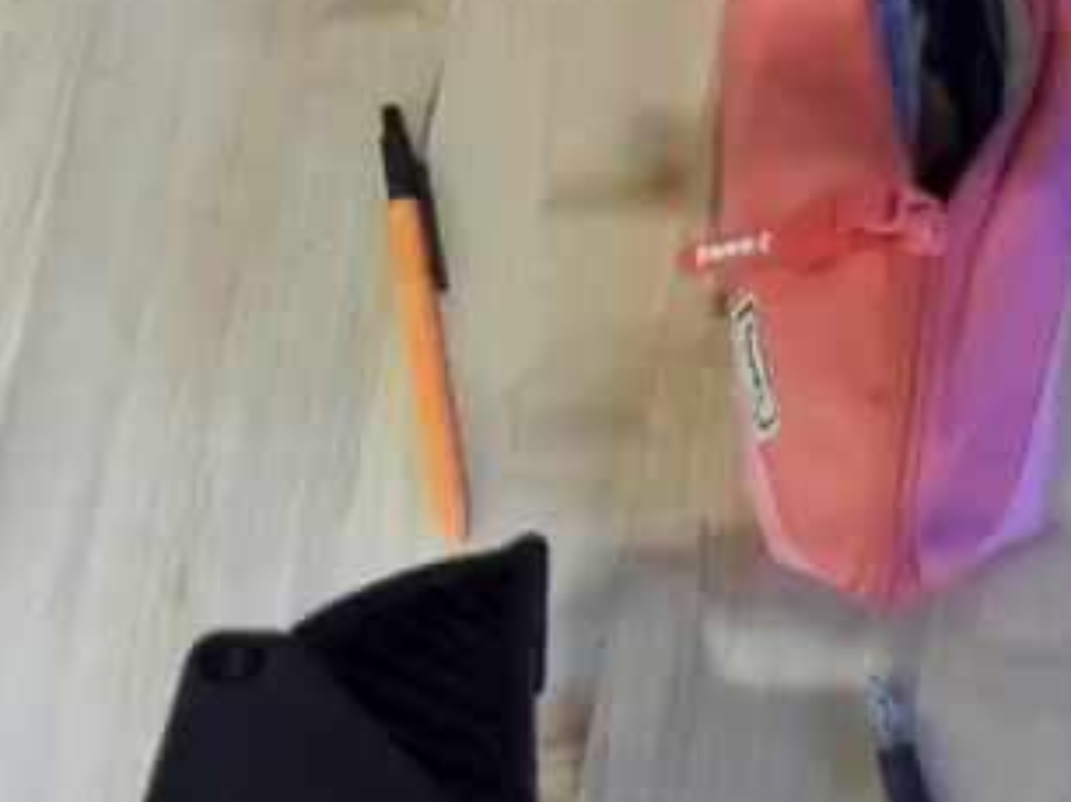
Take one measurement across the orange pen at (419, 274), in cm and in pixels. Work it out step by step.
Real size ≈ 14.4 cm
Edge pixels: (404, 112), (444, 537)
Size in pixels = √((444 - 404)² + (537 - 112)²) = 427 px
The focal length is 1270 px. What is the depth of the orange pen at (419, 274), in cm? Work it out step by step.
Distance = focal length × real size / size in pixels = 1270 × 14.4 / 427 = 42.8 cm
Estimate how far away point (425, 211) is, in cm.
41.4
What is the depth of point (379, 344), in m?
0.42
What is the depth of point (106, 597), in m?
0.43
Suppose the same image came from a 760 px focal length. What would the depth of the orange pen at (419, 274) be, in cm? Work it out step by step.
Distance = focal length × real size / size in pixels = 760 × 14.4 / 427 = 25.6 cm
